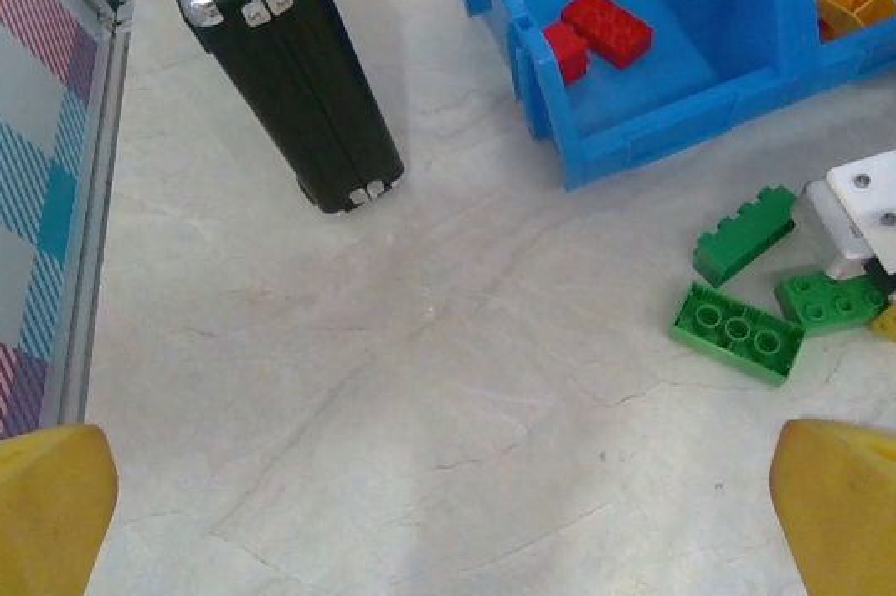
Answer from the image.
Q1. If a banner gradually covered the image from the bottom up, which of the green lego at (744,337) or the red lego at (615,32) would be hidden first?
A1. The green lego.

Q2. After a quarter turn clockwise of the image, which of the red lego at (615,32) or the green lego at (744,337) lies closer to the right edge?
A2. The red lego.

